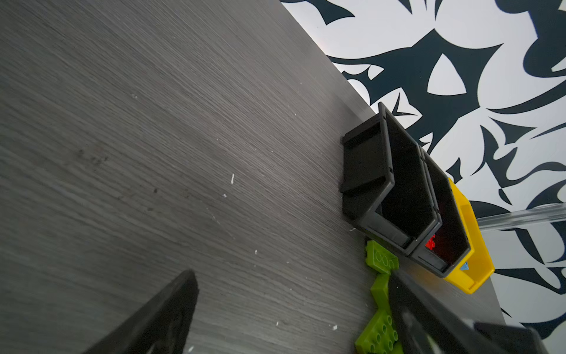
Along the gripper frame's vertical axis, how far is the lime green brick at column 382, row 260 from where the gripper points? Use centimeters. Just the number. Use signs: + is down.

14.5

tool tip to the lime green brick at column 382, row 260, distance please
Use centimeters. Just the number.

23.8

